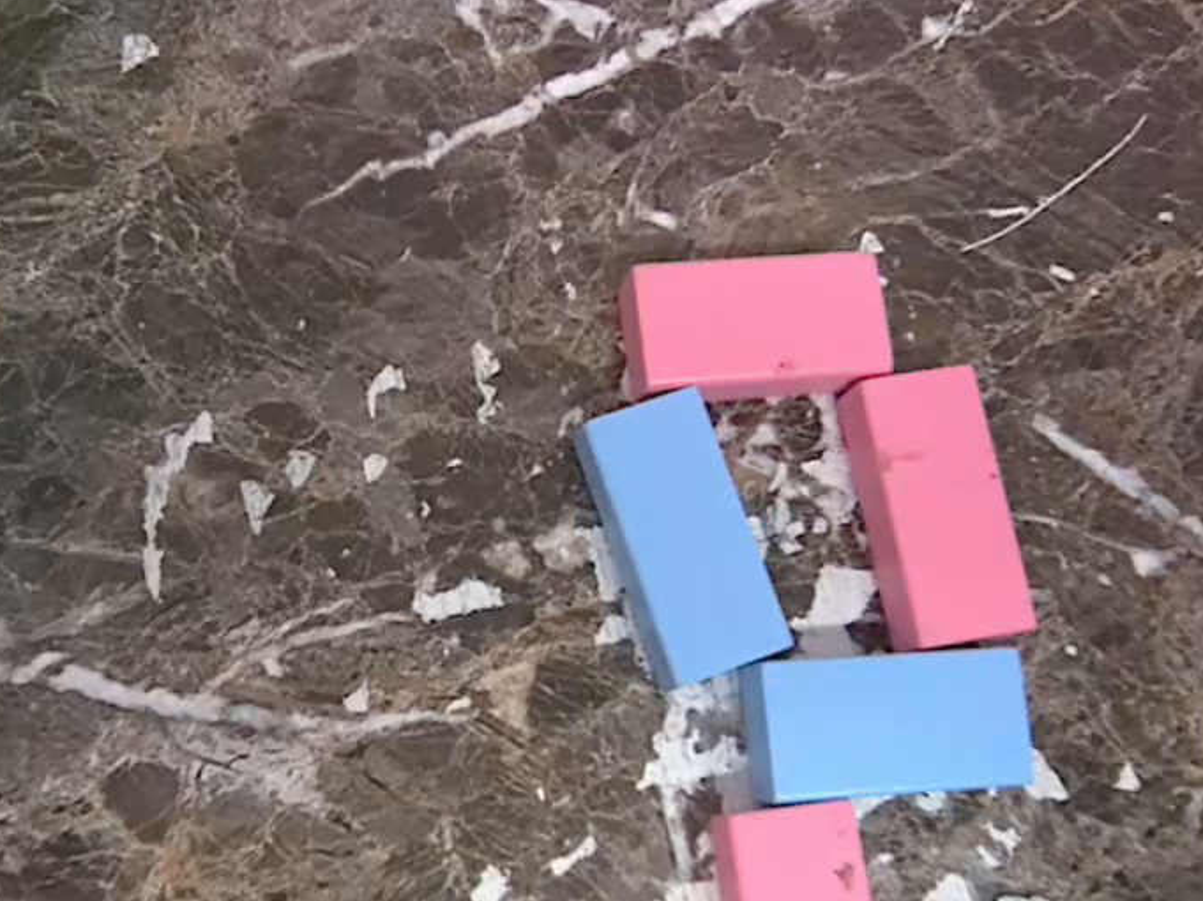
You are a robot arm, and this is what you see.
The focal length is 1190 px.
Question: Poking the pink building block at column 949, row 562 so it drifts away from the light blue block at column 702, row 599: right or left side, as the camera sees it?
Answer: left

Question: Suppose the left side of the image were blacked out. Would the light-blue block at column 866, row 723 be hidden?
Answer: no

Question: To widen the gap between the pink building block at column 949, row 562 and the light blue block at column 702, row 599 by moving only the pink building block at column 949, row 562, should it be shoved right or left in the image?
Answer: right

